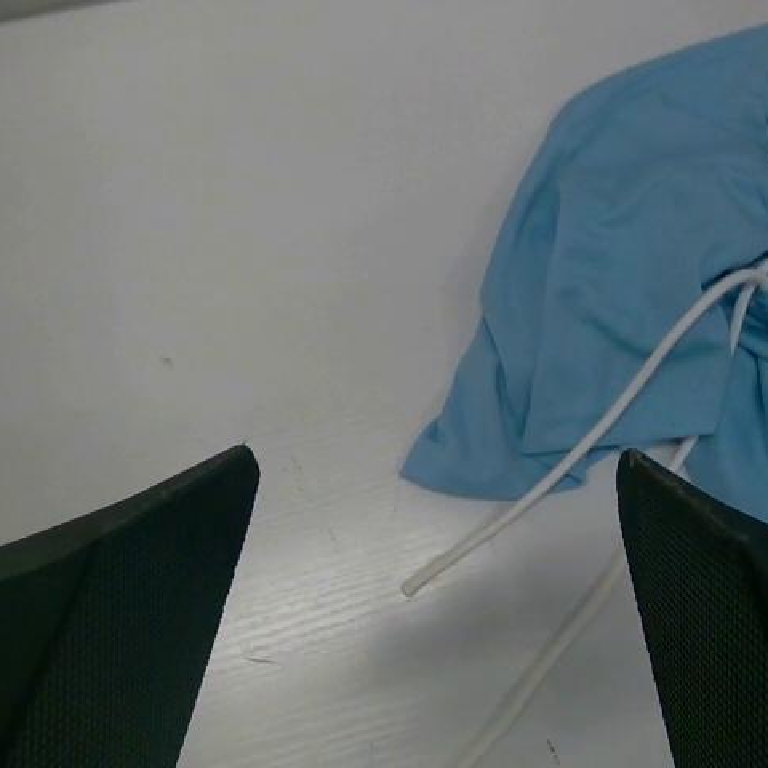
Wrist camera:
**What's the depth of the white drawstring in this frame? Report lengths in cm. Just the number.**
31.4

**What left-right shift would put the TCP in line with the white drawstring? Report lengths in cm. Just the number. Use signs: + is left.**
-15.4

